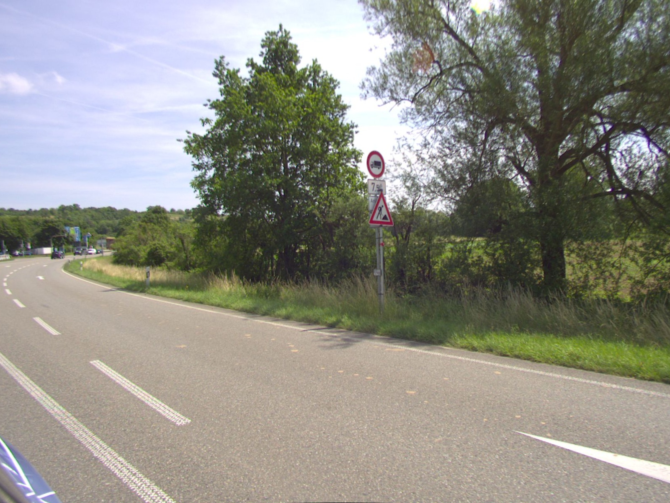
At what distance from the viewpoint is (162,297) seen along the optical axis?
1555 centimetres

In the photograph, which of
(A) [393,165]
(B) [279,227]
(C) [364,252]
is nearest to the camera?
(A) [393,165]

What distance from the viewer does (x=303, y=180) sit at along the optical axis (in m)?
23.5

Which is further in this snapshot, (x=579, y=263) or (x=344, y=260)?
(x=344, y=260)

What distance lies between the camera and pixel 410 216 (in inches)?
725

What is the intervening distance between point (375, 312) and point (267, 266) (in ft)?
52.6

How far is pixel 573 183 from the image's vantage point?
11564mm

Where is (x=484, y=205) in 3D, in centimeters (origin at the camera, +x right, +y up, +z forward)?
(464, 138, 1282)

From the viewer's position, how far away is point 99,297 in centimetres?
1590

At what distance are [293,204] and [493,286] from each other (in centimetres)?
1037

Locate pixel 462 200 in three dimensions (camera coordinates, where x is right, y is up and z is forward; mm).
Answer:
(4392, 1703, 14237)

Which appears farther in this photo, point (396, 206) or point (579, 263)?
point (396, 206)

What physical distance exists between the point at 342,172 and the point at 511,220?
13.4m

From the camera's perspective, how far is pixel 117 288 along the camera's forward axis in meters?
20.6

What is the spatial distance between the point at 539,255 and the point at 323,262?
36.6ft

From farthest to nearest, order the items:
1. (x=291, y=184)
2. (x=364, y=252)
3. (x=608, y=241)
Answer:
(x=291, y=184)
(x=364, y=252)
(x=608, y=241)

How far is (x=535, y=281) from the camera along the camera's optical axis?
12.6m

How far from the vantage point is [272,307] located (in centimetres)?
1074

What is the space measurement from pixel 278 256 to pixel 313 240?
274cm

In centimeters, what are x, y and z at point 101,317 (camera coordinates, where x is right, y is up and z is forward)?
(-585, -159, 1058)

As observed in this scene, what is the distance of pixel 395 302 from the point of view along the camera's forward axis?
9410mm

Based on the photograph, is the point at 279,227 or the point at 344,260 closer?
the point at 344,260

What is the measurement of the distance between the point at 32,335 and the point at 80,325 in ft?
3.74
